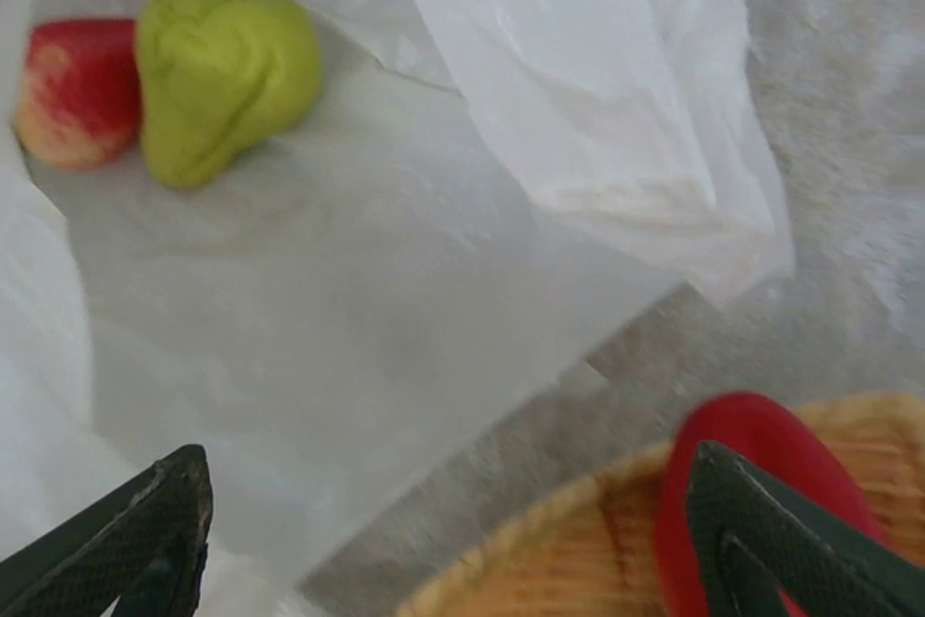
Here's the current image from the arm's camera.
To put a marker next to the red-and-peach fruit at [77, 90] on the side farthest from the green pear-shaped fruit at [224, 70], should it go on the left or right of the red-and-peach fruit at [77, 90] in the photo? left
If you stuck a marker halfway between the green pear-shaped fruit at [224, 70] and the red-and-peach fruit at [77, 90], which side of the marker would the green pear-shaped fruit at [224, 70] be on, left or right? right
